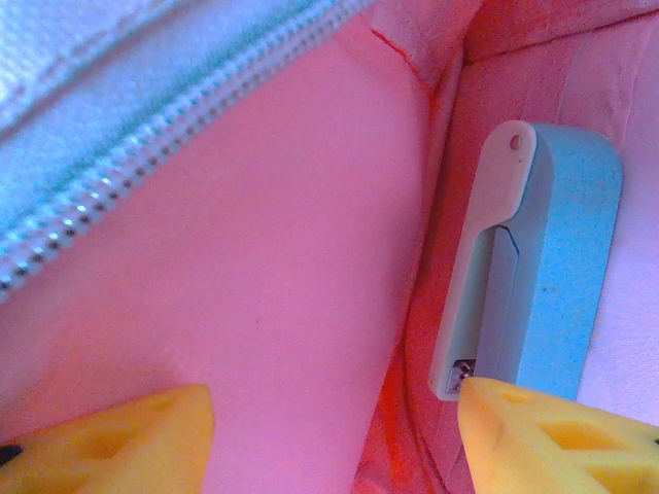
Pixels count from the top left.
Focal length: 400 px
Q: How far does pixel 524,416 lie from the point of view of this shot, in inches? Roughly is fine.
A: 3
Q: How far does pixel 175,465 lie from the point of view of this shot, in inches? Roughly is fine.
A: 3
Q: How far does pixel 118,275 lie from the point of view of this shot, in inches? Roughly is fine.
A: 4
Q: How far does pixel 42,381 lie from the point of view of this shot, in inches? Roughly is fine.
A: 4
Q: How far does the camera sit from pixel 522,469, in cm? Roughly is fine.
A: 6
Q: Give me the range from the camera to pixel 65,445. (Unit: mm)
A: 65
